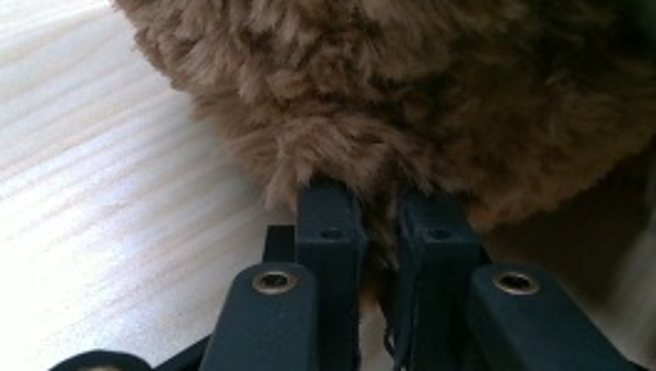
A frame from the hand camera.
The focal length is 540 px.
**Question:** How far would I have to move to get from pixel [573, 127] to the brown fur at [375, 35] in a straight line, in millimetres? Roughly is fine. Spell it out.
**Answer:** Thirty-seven millimetres

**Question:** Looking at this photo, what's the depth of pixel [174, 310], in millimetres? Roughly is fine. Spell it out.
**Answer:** One hundred twenty millimetres

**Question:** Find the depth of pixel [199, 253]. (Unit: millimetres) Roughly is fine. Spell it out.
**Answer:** One hundred thirty-one millimetres

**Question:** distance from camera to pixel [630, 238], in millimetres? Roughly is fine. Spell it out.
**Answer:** One hundred fifty-eight millimetres

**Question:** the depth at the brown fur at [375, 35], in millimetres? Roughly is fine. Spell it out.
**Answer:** Eighty-two millimetres

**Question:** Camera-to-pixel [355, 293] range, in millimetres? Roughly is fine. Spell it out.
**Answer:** Seventy-seven millimetres

